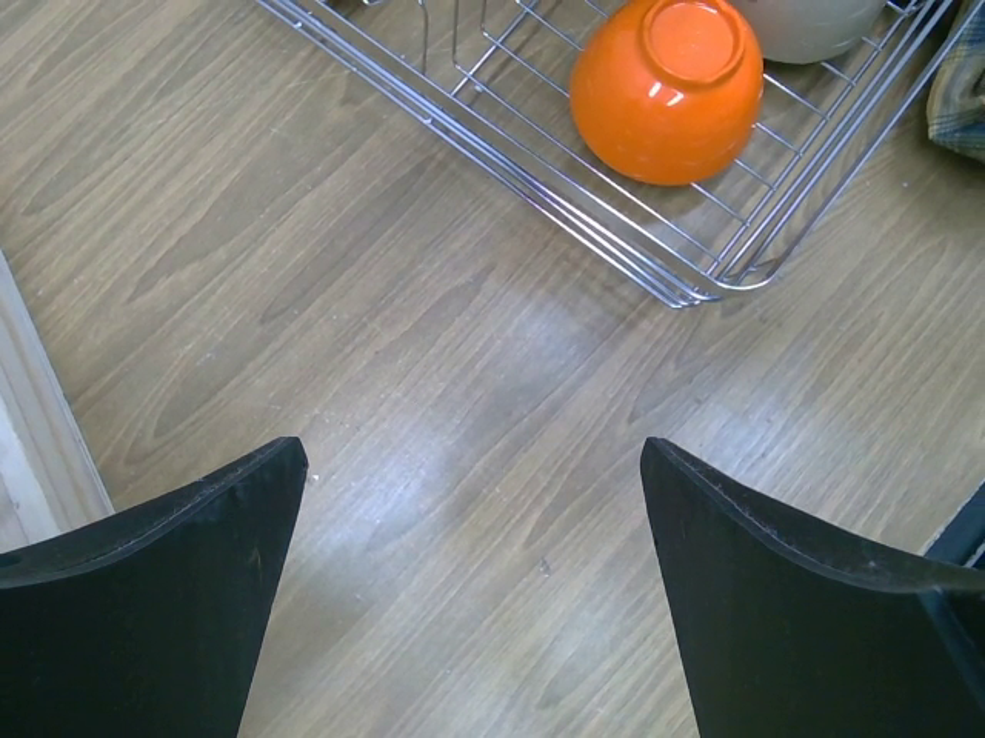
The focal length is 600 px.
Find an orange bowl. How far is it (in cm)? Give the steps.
Pixel: (665, 88)
Edge pixels: (570, 92), (761, 92)
Size in pixels = 761 - 570 = 191 px
Physical size ≈ 10.8 cm
Depth = focal length · physical size / size in pixels = 600 · 10.8 / 191 = 33.9 cm
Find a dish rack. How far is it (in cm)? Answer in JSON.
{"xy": [477, 68], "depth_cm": 40.5}
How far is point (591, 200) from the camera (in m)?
0.393
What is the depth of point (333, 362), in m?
0.378
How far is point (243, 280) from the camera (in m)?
0.385
